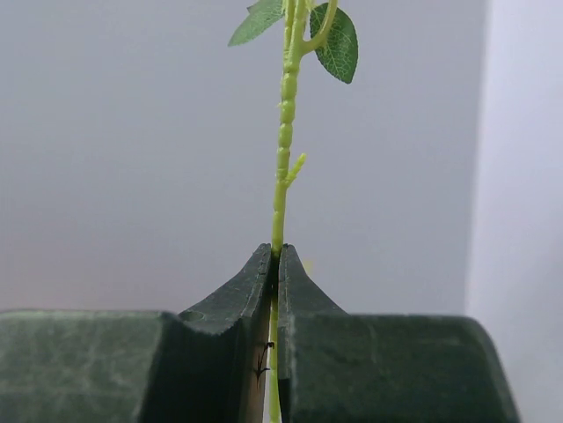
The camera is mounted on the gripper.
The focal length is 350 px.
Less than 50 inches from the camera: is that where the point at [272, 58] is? yes
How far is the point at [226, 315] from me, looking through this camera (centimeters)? 8
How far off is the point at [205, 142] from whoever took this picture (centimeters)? 55
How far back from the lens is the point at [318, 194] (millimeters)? 586
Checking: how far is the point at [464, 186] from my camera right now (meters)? 0.58
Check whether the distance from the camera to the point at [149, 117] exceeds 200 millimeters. yes
